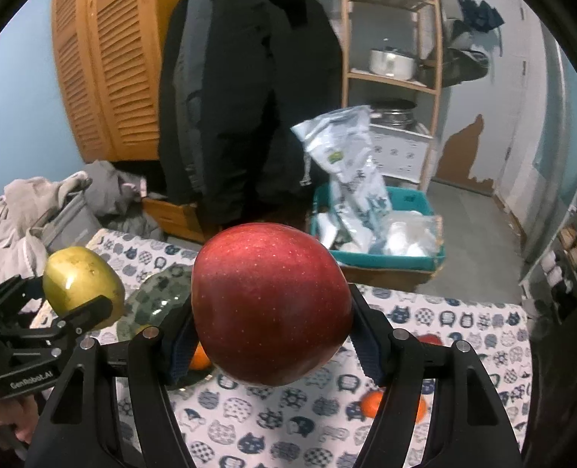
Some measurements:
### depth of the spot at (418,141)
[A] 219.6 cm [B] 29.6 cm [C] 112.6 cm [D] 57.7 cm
D

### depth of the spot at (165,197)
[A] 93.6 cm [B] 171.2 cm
A

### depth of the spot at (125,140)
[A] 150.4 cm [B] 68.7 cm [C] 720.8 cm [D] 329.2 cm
B

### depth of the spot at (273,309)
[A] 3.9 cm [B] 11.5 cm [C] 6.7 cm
C

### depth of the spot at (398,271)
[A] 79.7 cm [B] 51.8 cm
B

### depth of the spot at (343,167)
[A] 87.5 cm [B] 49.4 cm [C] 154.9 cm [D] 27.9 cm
B

